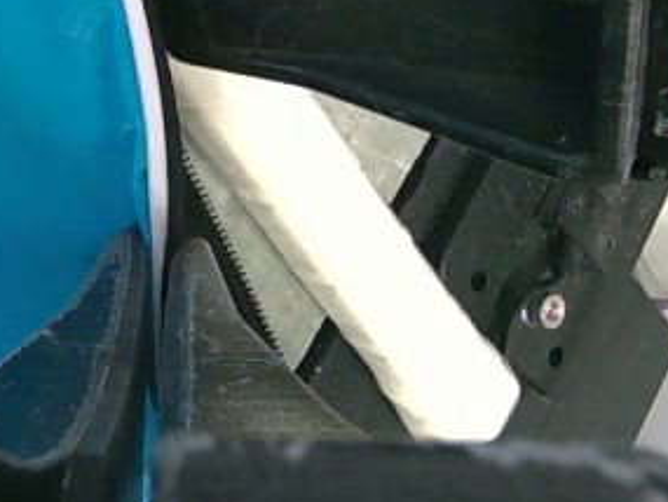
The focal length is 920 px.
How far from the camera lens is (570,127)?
0.385ft

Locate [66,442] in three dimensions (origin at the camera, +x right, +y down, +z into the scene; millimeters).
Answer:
(-21, 15, 70)

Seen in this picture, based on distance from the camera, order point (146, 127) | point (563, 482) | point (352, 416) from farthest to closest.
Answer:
point (352, 416) → point (146, 127) → point (563, 482)

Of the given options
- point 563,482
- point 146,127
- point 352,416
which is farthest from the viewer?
point 352,416

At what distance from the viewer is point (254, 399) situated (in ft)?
0.277

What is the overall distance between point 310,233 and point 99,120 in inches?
2.80

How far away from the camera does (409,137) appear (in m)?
0.244

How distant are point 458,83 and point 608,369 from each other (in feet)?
0.635

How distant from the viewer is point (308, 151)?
19.2 centimetres

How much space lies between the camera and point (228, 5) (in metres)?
0.139

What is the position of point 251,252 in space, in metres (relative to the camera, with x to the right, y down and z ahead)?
(-0.020, 0.000, 0.217)

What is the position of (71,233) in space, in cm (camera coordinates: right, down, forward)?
(-4.2, -0.3, 14.3)

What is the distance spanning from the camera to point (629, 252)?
29.7 cm

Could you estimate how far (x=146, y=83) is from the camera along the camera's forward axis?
0.428ft

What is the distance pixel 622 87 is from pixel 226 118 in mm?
91

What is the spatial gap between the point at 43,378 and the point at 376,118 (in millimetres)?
162

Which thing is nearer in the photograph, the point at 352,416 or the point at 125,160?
the point at 125,160

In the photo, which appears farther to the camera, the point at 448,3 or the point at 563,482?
the point at 448,3

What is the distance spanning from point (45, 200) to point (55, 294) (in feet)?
0.049

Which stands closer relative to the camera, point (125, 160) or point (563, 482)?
point (563, 482)

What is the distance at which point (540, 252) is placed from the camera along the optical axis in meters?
0.269

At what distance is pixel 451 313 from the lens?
0.773ft

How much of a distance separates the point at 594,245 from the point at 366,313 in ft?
0.313
